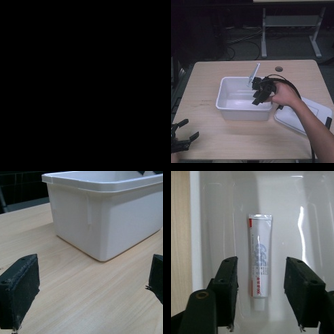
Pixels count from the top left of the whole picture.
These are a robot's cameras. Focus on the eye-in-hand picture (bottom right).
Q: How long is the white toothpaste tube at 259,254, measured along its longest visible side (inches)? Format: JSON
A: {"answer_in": 5.5}
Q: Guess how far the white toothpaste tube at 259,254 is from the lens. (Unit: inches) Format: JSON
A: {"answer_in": 8.7}
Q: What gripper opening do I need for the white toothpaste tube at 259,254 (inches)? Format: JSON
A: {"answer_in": 1.0}
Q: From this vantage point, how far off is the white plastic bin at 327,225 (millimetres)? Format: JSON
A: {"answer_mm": 238}
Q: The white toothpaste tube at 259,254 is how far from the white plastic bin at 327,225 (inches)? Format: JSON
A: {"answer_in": 4.5}
